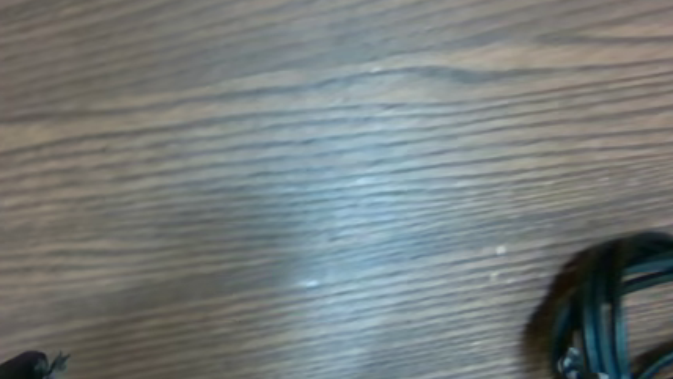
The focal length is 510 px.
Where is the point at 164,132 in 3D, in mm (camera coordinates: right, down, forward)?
(-67, -22, 196)

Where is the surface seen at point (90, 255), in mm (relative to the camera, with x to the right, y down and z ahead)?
(-92, 25, 185)

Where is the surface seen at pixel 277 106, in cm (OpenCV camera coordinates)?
(-2.4, -3.3, 20.3)

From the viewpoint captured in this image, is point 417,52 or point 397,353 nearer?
point 397,353

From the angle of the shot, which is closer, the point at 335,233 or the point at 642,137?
the point at 335,233

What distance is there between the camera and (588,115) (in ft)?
0.722

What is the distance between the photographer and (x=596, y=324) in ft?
0.591

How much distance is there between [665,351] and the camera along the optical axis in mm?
208

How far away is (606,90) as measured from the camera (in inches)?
8.79

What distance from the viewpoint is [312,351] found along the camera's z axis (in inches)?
7.47

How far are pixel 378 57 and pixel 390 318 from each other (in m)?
0.105

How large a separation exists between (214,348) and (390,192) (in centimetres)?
9.0

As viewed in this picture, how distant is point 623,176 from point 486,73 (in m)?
0.071

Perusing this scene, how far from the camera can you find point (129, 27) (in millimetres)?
201

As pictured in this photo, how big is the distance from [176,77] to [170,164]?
3.5 cm

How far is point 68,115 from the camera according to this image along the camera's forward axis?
0.192m

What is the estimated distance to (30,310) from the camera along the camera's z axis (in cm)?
17.9

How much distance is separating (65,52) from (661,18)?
0.252 m

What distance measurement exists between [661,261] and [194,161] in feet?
0.597

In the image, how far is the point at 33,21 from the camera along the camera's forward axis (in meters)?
0.196

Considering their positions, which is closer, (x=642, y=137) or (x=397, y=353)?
(x=397, y=353)
